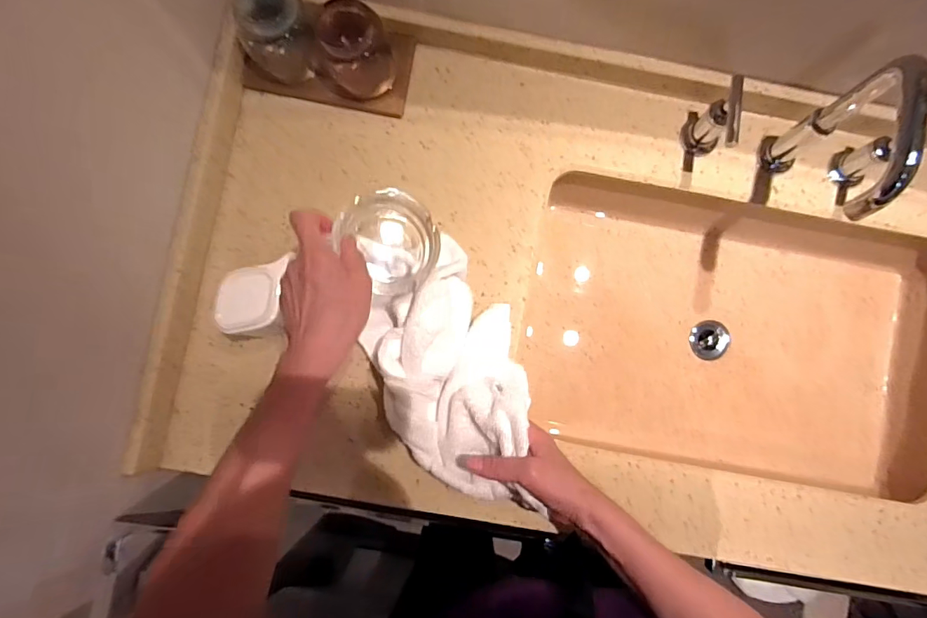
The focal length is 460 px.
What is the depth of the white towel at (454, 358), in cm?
51.9
